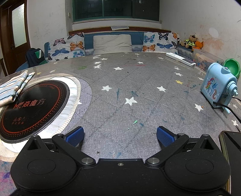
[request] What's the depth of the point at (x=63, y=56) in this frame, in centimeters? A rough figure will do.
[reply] roughly 142 centimeters
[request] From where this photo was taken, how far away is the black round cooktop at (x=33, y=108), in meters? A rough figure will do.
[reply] roughly 0.20 meters
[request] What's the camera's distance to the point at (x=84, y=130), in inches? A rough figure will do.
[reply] roughly 6 inches
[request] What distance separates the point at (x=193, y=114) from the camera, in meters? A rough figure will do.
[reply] roughly 0.18 meters
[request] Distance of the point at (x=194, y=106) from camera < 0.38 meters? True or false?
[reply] true
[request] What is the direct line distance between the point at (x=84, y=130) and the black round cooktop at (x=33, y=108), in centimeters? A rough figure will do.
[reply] roughly 15 centimeters
